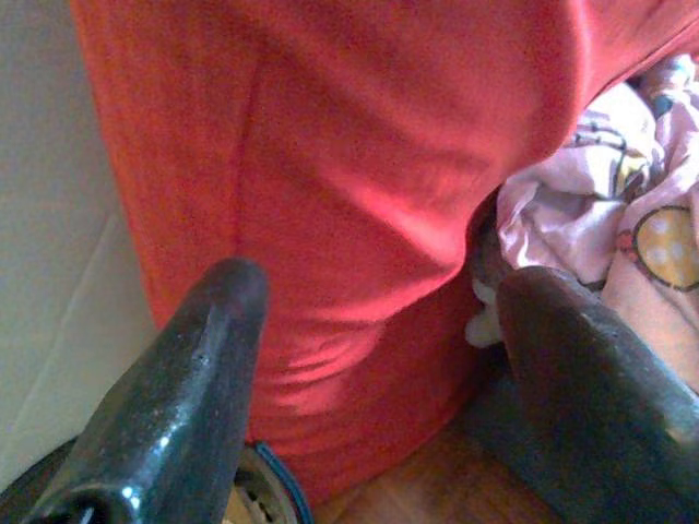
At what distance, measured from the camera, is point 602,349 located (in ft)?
0.220

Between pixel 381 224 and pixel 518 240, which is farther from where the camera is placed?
pixel 518 240

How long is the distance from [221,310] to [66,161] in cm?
24.5

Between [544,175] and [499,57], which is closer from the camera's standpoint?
[499,57]

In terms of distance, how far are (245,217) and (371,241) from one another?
0.191ft

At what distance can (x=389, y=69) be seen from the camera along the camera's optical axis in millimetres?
121

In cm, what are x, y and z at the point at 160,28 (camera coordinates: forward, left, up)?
(11.3, 4.9, 6.0)

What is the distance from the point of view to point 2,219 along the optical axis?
255 mm

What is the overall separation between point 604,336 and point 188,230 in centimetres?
15.2

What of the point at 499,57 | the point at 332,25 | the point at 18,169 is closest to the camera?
the point at 332,25

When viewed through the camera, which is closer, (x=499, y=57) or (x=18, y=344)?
(x=499, y=57)

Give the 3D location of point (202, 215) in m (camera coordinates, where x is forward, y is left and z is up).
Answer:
(0.165, 0.055, 0.018)

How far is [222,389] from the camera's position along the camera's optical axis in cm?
6.9

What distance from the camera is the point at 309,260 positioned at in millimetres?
194

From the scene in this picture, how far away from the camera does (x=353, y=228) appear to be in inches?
7.13

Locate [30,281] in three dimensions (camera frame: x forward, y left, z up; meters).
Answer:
(0.293, 0.214, -0.013)

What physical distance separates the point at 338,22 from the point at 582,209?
365 millimetres

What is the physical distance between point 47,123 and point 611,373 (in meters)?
0.285

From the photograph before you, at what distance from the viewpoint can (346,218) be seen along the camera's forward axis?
17.4 centimetres

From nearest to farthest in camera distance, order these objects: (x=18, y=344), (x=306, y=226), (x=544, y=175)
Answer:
(x=306, y=226) → (x=18, y=344) → (x=544, y=175)

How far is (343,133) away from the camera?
136 mm

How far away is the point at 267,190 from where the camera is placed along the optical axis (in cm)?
15.3

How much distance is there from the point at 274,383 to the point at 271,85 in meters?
0.259
